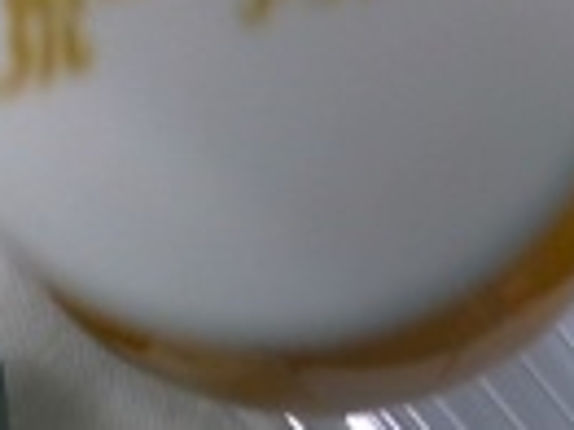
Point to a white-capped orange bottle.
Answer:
(278, 89)

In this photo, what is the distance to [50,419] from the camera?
92 mm

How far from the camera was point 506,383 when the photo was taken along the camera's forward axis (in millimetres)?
211

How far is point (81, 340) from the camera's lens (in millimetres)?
92

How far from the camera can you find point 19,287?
10.5cm

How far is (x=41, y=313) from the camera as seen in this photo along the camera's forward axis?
10.0cm
